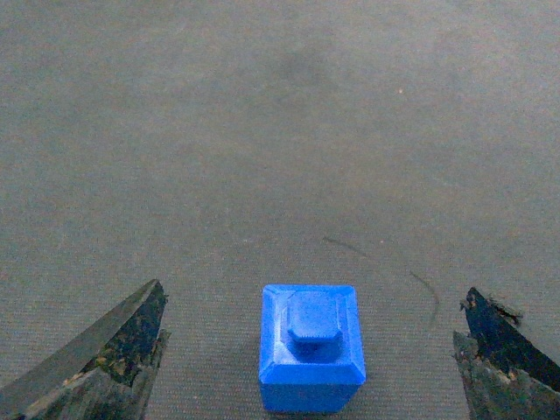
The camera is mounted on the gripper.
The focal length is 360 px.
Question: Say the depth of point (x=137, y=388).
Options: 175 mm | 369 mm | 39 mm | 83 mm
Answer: 83 mm

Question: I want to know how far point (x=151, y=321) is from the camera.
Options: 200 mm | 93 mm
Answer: 93 mm

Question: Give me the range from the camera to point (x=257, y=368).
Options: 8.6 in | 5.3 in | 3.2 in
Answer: 8.6 in

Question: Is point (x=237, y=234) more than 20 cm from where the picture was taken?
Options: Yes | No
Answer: Yes

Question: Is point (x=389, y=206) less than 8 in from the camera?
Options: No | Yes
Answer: No

